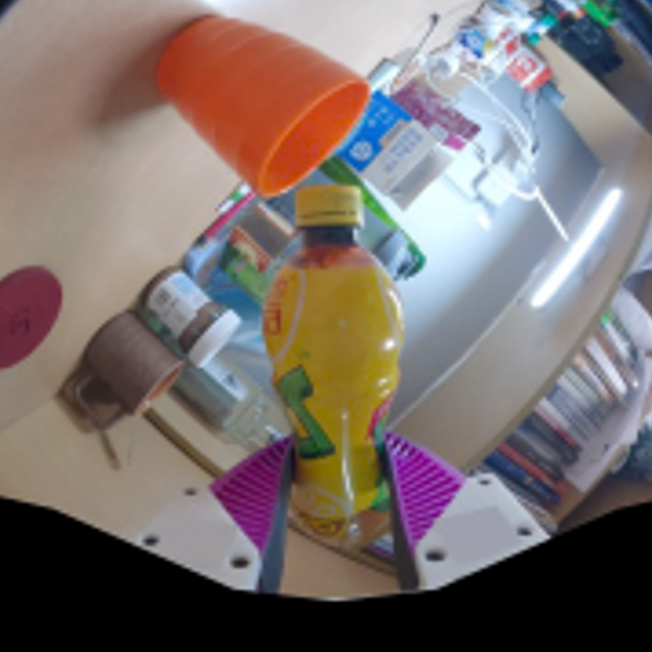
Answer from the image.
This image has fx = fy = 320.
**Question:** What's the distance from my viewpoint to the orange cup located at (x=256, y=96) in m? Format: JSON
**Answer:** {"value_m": 0.098}

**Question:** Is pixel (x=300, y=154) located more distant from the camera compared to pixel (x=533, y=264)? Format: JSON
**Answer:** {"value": false}

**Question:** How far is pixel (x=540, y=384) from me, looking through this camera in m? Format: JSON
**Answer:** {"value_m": 0.355}

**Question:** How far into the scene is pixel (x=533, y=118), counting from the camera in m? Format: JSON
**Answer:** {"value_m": 0.468}

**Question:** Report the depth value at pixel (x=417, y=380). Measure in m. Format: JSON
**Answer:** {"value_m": 0.737}

